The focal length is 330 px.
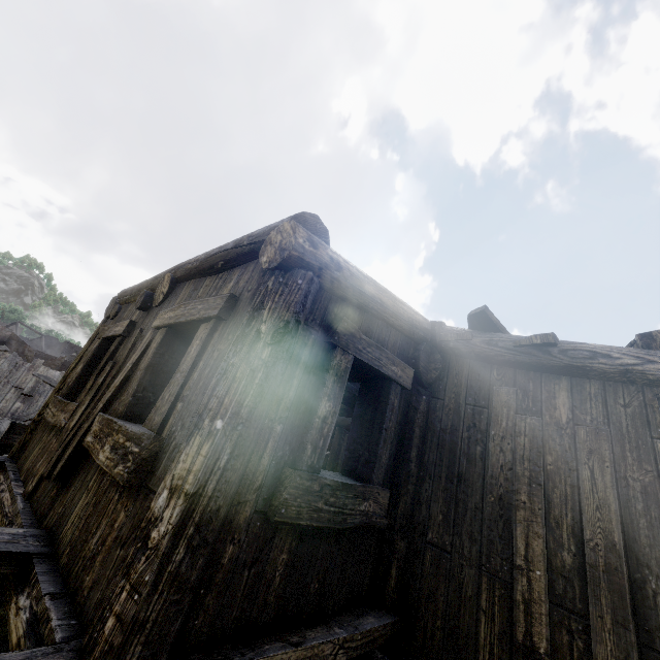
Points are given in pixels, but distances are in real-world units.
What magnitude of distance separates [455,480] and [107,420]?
3152 millimetres

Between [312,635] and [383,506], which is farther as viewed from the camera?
[383,506]

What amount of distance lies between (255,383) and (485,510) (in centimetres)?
234

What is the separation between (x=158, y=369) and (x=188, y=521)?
180 cm

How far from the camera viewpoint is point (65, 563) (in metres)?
2.18

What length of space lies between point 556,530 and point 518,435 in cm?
74

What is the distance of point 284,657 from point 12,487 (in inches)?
137

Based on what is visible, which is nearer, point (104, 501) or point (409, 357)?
point (104, 501)

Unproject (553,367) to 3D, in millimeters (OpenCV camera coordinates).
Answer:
(2100, 354, 3104)

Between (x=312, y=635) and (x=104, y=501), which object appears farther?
(x=104, y=501)

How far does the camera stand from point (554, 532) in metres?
2.51

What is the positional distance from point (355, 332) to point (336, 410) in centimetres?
67

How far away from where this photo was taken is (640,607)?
2.09 meters

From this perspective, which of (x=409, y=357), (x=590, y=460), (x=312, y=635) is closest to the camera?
(x=312, y=635)

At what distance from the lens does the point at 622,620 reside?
2.06m

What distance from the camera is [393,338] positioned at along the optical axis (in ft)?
11.5

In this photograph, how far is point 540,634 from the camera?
7.45 ft

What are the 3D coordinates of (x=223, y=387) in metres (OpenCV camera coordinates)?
(-0.66, 0.35, 2.03)

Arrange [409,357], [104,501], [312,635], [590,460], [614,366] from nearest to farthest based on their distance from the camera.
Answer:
[312,635] < [104,501] < [590,460] < [614,366] < [409,357]

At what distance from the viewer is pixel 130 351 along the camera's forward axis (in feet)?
12.3

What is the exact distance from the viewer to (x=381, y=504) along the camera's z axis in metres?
2.91

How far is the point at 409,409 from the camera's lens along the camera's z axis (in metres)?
3.65

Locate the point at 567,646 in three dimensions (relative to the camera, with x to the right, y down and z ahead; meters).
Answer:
(1.58, 2.10, 2.20)
